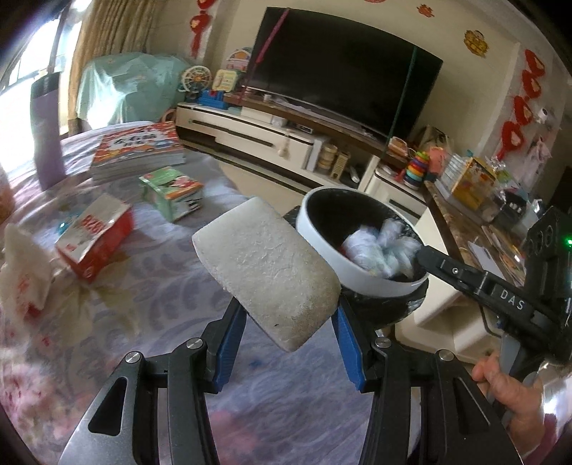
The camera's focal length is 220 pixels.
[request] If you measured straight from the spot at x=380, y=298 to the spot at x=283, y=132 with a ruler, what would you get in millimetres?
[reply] 1137 millimeters
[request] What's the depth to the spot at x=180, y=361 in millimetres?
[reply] 64 millimeters
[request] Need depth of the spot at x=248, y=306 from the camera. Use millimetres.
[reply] 97 millimeters
